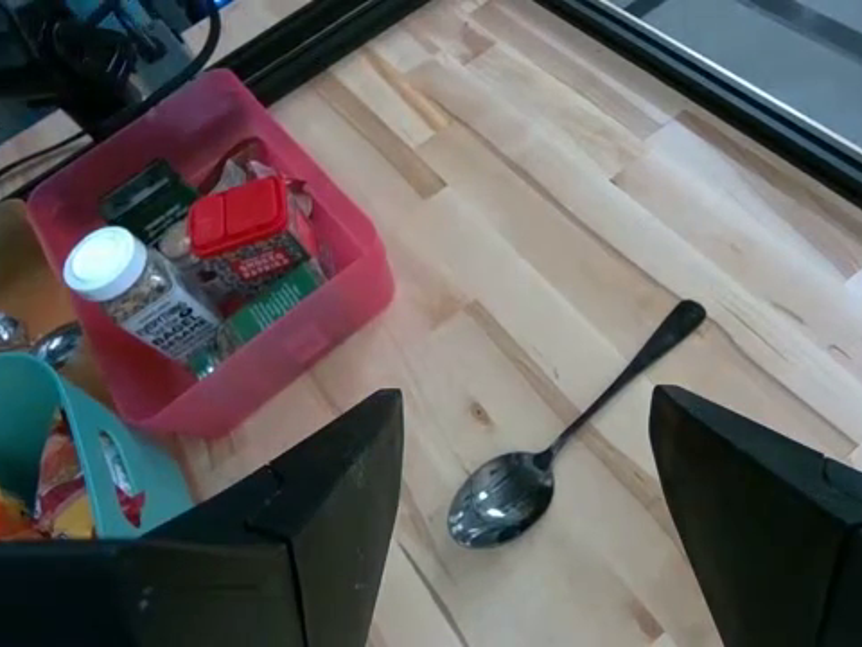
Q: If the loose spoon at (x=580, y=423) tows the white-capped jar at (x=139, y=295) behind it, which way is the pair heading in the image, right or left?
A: Right
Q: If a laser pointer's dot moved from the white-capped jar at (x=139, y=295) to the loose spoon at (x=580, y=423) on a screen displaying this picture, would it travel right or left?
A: Right
